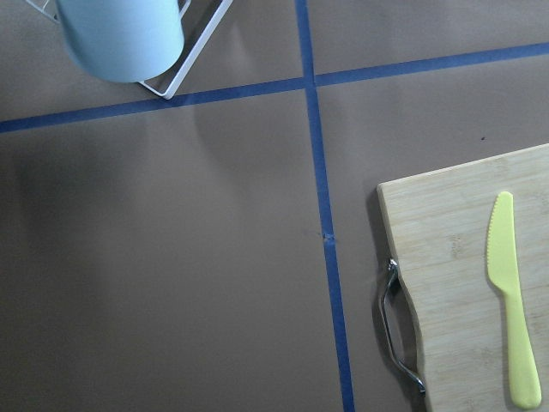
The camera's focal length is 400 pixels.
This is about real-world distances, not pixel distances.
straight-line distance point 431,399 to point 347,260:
0.129 m
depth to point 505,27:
0.324 m
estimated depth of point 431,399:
0.321 m
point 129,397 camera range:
0.341 m
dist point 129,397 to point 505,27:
0.441 m
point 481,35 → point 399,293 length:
0.222 m
